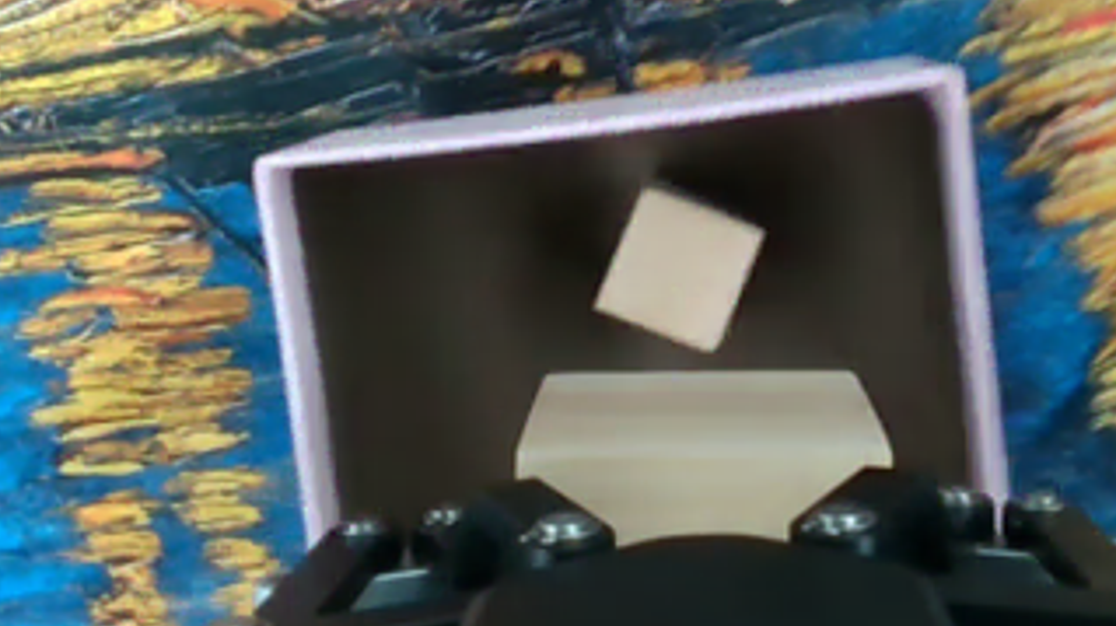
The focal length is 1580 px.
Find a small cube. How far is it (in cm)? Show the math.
Pixel: (687, 250)
Edges: (655, 330), (704, 207)
Apparent size = √((704 - 655)² + (330 - 207)²) = 132 px
True size ≈ 3.1 cm
Depth = focal length × true size / apparent size = 1580 × 3.1 / 132 = 37.1 cm
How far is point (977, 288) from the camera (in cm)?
34.4
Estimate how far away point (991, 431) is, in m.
0.345
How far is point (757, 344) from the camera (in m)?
0.396
